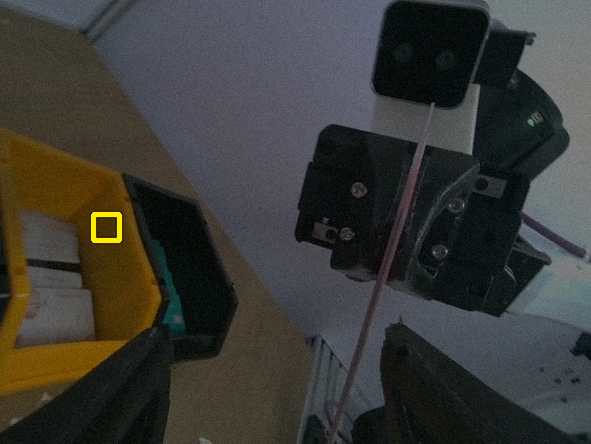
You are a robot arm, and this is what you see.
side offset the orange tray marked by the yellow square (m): left by 0.157
